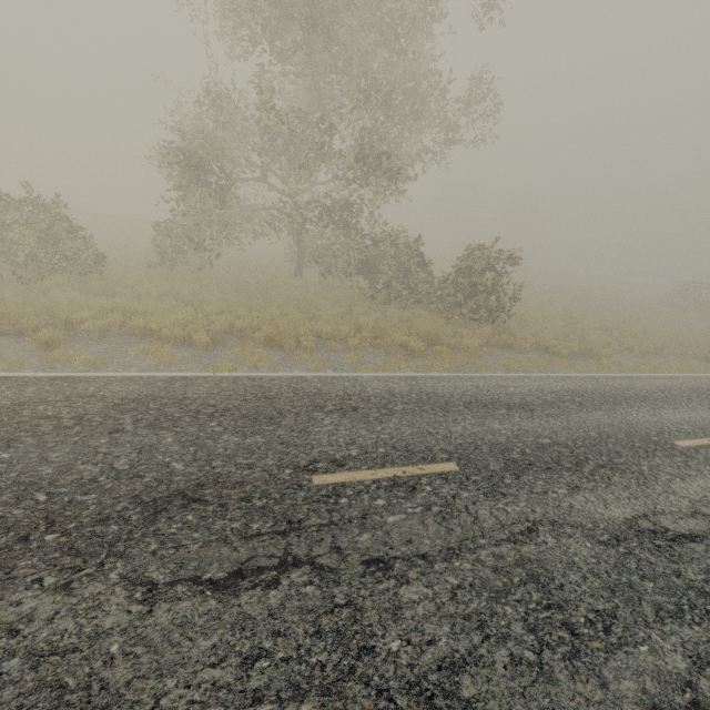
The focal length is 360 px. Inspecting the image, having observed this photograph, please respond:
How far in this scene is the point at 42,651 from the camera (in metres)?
2.60

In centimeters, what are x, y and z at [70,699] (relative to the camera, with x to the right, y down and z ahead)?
(-192, 232, 239)

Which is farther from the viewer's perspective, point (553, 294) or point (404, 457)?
point (553, 294)

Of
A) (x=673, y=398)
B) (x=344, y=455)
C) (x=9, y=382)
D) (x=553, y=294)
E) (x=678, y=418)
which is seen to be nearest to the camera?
(x=344, y=455)

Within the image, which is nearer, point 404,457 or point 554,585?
point 554,585

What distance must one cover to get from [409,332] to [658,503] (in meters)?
8.94

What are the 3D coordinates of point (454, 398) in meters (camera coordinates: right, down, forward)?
(2.17, 0.96, 7.76)

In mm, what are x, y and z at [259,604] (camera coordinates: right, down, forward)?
(-844, 2191, 3123)

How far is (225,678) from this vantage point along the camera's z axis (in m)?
2.62

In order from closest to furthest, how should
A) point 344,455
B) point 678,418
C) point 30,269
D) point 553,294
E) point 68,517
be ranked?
point 68,517
point 344,455
point 678,418
point 30,269
point 553,294

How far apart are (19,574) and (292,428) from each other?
3344 millimetres

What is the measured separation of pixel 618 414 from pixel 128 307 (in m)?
13.0

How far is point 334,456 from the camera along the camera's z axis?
17.1ft

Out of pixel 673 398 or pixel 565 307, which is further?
pixel 565 307

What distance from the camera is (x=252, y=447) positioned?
5.13 meters

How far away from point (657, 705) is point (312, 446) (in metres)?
4.22

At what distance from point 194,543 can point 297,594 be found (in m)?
1.18

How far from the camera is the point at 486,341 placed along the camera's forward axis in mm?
13281

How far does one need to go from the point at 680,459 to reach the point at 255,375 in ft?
27.4

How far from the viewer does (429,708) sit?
264 cm

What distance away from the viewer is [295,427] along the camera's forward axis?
5785 mm

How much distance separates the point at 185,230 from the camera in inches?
647
